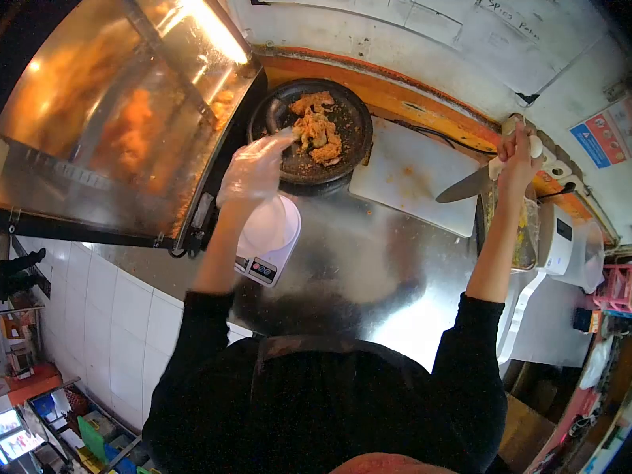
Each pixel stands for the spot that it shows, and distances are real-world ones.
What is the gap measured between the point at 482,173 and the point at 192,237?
59.3 cm

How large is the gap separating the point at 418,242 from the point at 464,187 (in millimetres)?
194

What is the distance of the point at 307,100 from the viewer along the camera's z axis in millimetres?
511

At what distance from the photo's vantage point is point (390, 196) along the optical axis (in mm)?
564

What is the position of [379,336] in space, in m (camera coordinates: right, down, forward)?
(0.148, 0.228, 0.517)

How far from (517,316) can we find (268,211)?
897 millimetres

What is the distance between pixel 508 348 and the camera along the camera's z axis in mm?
596

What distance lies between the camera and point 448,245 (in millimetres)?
554

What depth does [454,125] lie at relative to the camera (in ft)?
1.737

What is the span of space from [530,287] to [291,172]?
88.5 centimetres

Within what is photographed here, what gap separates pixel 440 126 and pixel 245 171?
1.767 ft

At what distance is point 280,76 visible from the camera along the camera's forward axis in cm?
54.0

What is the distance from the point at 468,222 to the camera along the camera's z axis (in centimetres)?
54.5

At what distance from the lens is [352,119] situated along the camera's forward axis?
0.543 meters

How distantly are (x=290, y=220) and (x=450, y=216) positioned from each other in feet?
1.306

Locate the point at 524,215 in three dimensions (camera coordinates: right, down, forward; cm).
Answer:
(60.1, -6.7, 50.3)

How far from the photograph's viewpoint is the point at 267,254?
1.736 ft

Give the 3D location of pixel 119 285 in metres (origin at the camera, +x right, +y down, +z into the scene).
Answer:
(-1.492, 0.362, 1.377)
